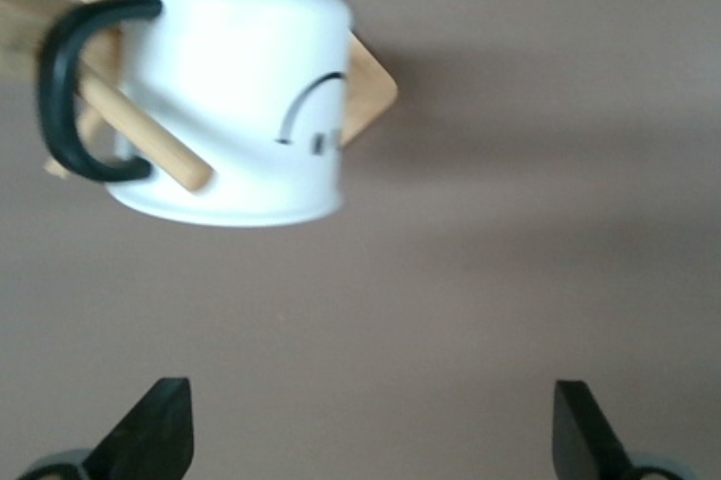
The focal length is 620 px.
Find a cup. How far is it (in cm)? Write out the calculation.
Pixel: (233, 59)
Opposite edges: (37, 86), (342, 105)
Apparent span = √((342 - 37)² + (105 - 86)²) = 306 px
Physical span ≈ 10.7 cm
Depth = focal length · physical span / apparent span = 620 · 10.7 / 306 = 21.7 cm
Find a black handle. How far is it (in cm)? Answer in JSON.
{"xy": [64, 43], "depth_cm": 19.5}
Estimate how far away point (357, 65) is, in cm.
49.4
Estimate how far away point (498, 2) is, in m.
0.493
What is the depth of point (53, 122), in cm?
19.1
